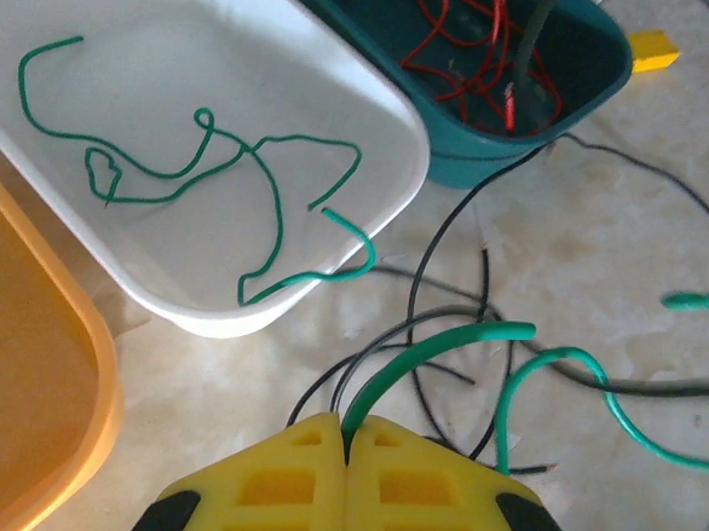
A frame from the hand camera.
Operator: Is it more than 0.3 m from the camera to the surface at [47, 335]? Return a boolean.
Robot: False
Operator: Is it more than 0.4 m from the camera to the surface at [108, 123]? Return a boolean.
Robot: False
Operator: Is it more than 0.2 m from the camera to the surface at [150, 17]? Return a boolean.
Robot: True
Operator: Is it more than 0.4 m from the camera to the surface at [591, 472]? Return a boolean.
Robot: False
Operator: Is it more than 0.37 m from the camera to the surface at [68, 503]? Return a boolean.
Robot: False
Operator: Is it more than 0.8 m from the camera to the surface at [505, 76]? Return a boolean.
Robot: False
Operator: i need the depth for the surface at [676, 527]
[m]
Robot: 0.246
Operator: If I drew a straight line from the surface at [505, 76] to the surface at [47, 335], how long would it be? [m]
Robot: 0.334
